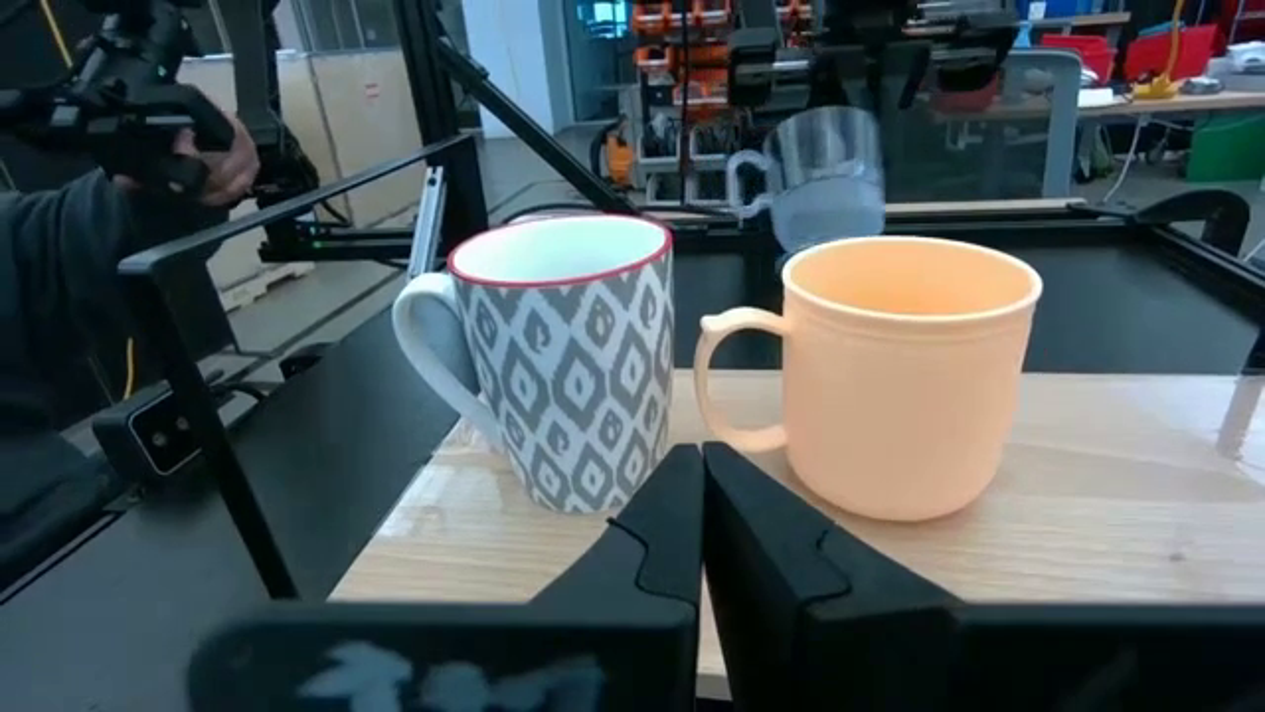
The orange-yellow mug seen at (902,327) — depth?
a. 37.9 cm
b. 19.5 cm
b
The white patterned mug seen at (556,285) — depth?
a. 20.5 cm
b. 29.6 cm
a
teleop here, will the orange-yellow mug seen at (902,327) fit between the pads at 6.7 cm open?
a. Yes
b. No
b
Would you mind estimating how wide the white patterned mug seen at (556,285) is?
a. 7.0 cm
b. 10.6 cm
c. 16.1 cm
b
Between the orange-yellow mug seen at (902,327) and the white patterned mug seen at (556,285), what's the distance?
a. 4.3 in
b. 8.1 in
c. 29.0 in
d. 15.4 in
a
